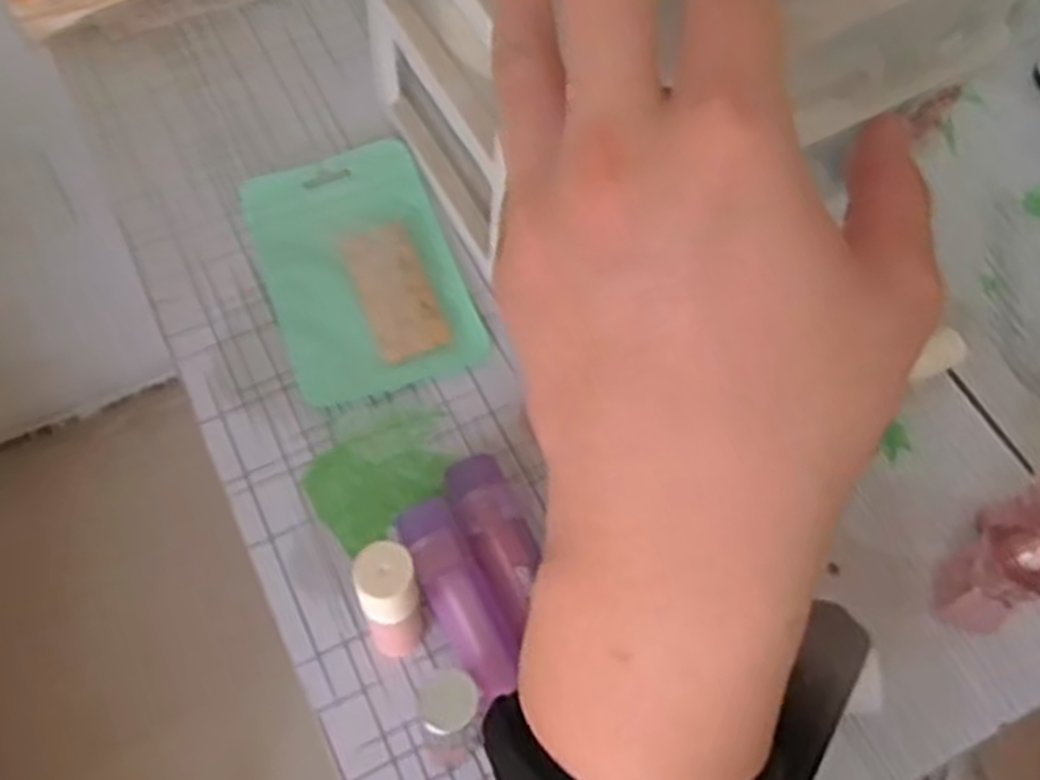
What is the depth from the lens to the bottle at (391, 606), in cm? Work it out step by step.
Edge pixels: (374, 541), (400, 659)
Physical size across the line of sight ≈ 4.2 cm
Size in pixels = √((400 − 374)² + (659 − 541)²) = 121 px
Focal length ≈ 1010 px
Depth = focal length × physical size ÷ size in pixels = 1010 × 4.2 ÷ 121 = 35.1 cm
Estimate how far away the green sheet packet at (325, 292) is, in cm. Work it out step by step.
Edge pixels: (323, 160), (404, 388)
Physical size across the line of sight ≈ 11.1 cm
Size in pixels = √((404 − 323)² + (388 − 160)²) = 242 px
Depth = focal length × physical size ÷ size in pixels = 1010 × 11.1 ÷ 242 = 46.3 cm
